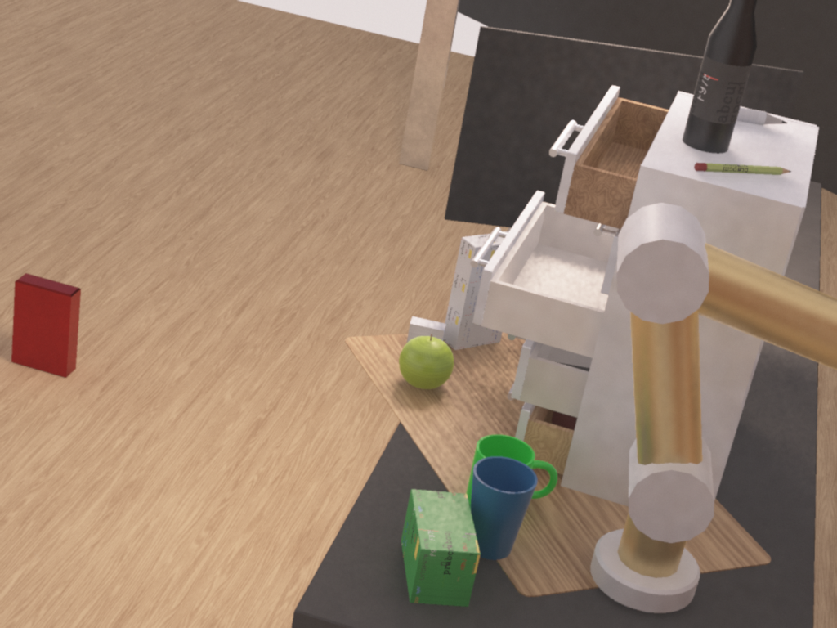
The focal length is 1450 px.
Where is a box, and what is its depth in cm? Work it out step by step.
Position in the image: (440, 548)
Edges: (436, 603), (444, 492)
Apparent size = sqrt((444 - 436)^2 + (603 - 492)^2) = 111 px
True size ≈ 13.6 cm
Distance from the camera = focal length * true size / apparent size = 1450 * 13.6 / 111 = 177.7 cm
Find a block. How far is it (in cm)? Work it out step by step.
Position in the image: (425, 329)
Edges: (409, 329), (443, 336)
Apparent size = sqrt((443 - 409)^2 + (336 - 329)^2) = 35 px
True size ≈ 5.4 cm
Distance from the camera = focal length * true size / apparent size = 1450 * 5.4 / 35 = 223.7 cm
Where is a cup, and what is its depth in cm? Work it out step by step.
Position in the image: (499, 503)
Edges: (470, 497), (523, 518)
Apparent size = sqrt((523 - 470)^2 + (518 - 497)^2) = 57 px
True size ≈ 6.8 cm
Distance from the camera = focal length * true size / apparent size = 1450 * 6.8 / 57 = 173.0 cm
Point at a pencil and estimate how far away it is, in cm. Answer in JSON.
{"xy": [740, 168], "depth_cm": 177.0}
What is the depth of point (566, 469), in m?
1.94
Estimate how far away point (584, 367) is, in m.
2.02
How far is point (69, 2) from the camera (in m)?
6.20
